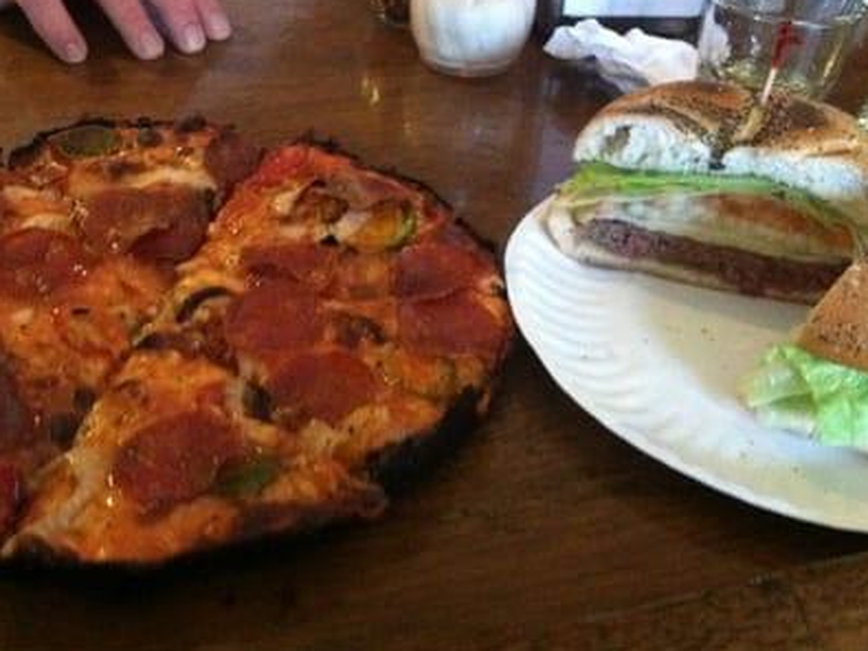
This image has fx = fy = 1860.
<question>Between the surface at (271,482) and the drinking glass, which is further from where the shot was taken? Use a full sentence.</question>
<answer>When the drinking glass and the surface at (271,482) are compared by camera distance, the farther is the drinking glass.</answer>
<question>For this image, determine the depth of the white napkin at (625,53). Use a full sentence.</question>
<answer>The white napkin at (625,53) has a depth from the camera of 38.6 in.</answer>
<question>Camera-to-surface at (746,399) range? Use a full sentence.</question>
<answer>From the lens, the surface at (746,399) is about 29.7 in away.</answer>
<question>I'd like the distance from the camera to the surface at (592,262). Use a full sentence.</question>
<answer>The surface at (592,262) has a depth from the camera of 32.6 in.</answer>
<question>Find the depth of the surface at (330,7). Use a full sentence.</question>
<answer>Relative to the camera, the surface at (330,7) sits at a depth of 41.9 in.</answer>
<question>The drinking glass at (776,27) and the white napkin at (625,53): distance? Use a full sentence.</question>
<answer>The drinking glass at (776,27) and the white napkin at (625,53) sit about 3.1 in from each other.</answer>
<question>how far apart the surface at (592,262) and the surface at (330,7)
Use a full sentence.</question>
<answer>As the crow flies, the surface at (592,262) to the surface at (330,7) is 11.8 in.</answer>
